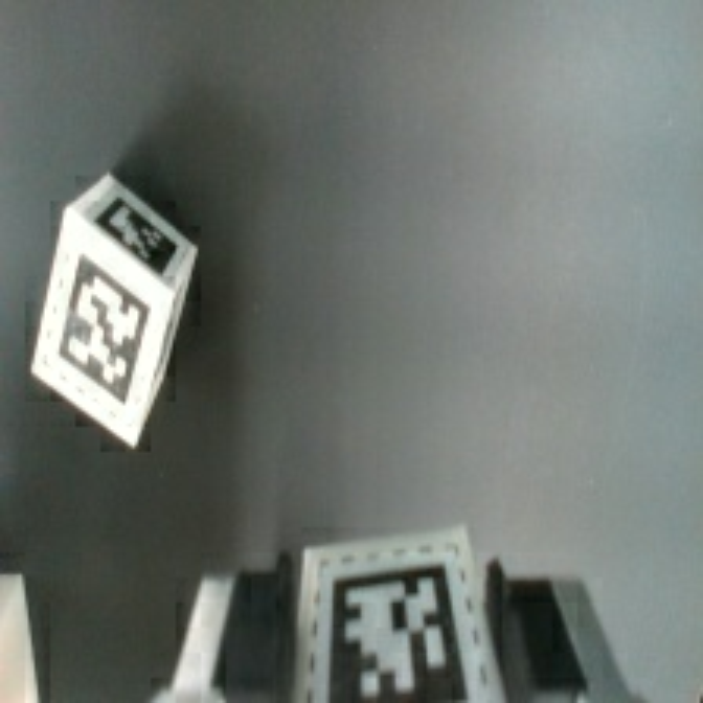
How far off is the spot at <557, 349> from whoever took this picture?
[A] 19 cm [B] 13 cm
A
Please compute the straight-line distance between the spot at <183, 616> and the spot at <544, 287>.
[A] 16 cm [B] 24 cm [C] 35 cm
A
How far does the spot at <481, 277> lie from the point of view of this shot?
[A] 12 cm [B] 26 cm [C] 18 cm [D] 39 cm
C
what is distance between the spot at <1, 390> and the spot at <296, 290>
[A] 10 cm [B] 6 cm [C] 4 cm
A
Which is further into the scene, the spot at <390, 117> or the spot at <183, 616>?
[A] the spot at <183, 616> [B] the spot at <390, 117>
A
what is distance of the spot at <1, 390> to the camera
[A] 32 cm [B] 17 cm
B
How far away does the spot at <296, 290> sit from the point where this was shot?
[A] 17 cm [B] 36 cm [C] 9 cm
A
